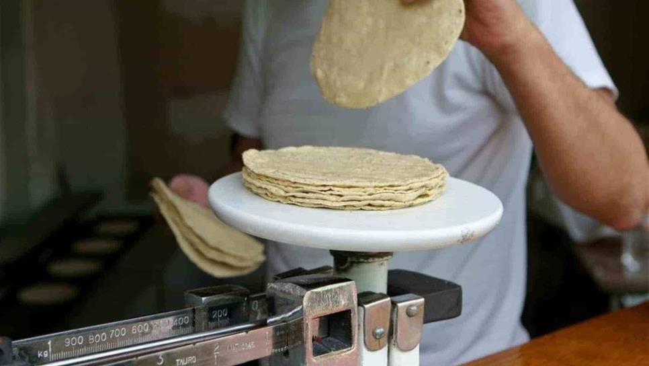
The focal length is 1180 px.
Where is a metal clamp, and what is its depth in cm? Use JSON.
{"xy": [407, 321], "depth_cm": 85.9}
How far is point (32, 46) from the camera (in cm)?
132.8
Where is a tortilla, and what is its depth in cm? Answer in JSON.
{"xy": [342, 178], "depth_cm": 88.7}
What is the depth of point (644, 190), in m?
1.257
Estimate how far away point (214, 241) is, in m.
1.241
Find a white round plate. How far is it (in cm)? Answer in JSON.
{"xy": [362, 225], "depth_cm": 82.7}
